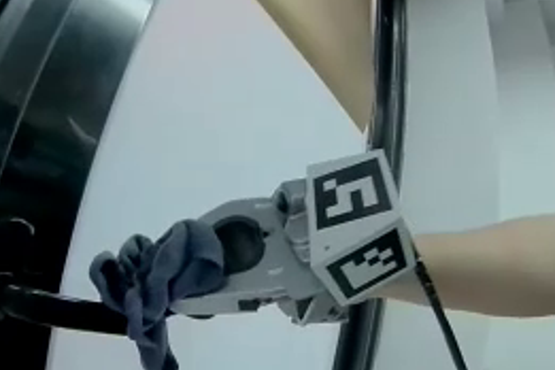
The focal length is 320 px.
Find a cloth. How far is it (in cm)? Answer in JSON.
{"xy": [149, 273], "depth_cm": 21.7}
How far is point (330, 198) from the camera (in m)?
0.218
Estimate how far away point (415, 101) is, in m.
0.877
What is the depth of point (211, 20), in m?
0.373
